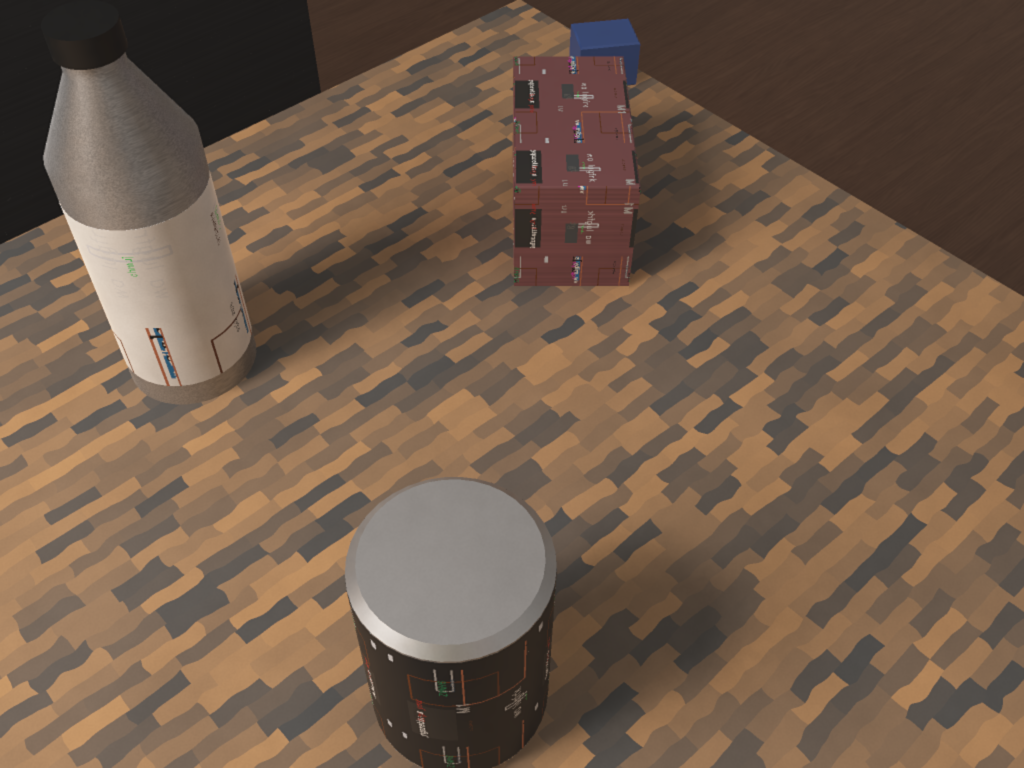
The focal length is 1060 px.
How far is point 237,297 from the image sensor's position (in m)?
0.536

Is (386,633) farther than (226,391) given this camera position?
No

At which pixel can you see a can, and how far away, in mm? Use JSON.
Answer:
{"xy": [454, 620], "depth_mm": 352}

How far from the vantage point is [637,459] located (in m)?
0.531

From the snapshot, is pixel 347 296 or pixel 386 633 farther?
pixel 347 296

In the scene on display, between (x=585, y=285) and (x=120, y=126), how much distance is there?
271mm

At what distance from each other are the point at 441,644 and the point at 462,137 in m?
0.433

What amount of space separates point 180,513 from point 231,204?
0.747 feet

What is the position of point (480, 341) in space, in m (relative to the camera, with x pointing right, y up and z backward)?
(-0.017, 0.023, -0.583)

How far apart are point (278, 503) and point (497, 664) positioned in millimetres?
194

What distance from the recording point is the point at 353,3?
1983 millimetres

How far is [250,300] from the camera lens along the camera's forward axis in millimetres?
602

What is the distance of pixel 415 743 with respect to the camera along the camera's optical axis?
408 mm

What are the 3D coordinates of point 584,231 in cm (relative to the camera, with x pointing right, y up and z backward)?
(4.0, 8.3, -57.8)

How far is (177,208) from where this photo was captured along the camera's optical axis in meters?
0.466

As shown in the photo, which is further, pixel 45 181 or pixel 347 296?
pixel 45 181

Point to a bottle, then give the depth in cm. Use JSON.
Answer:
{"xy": [144, 213], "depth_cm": 45.8}

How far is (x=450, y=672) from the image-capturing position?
0.353 metres

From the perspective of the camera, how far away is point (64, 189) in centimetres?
45.1
